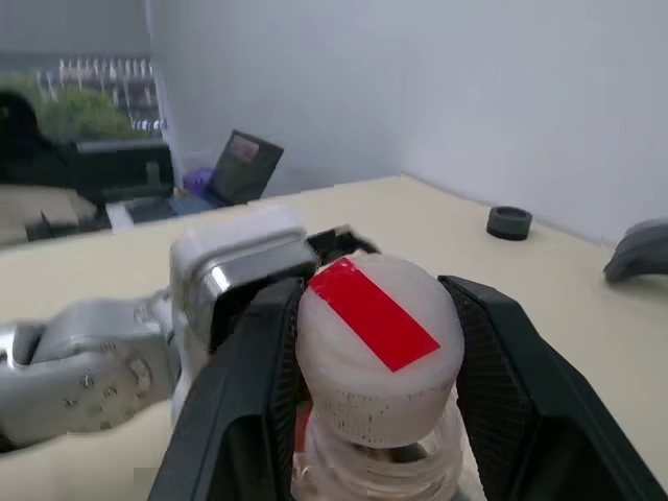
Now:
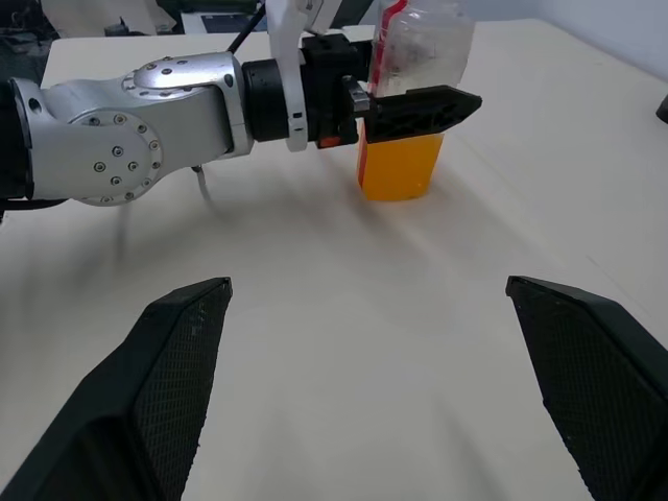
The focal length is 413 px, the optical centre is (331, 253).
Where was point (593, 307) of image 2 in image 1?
on the gripper
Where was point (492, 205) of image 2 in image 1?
hidden
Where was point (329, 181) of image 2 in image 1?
hidden
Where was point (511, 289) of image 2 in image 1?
on the gripper
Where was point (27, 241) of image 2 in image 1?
out of view
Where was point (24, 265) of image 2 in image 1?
out of view
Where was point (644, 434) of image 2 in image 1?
on the gripper
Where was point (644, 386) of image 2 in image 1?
on the gripper
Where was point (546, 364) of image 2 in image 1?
on the gripper
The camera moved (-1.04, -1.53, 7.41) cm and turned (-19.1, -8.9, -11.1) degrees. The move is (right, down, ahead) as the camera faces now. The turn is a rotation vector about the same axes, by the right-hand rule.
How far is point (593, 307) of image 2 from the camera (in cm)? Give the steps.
Match in image 1: it moves with the camera, so can't triangulate
Depth by eye: about 7.4 cm
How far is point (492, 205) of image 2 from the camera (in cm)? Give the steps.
Match in image 1: hidden, so can't triangulate
Depth by eye: about 36.6 cm
